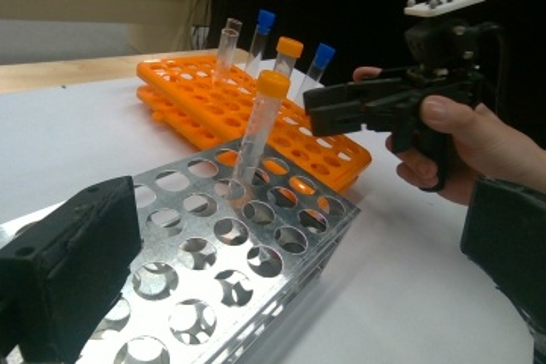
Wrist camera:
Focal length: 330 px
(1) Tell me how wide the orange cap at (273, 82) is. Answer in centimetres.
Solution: 1.9 centimetres
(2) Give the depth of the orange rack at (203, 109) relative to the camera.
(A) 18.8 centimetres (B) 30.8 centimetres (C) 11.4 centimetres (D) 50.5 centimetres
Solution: B
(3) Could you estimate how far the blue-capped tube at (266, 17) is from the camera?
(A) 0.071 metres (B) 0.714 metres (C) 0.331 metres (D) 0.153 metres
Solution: C
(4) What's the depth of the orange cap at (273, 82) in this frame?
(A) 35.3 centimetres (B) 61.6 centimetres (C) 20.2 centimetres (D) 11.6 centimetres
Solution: C
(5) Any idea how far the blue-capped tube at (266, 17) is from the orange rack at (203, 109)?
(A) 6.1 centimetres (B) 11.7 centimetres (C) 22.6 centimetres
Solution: B
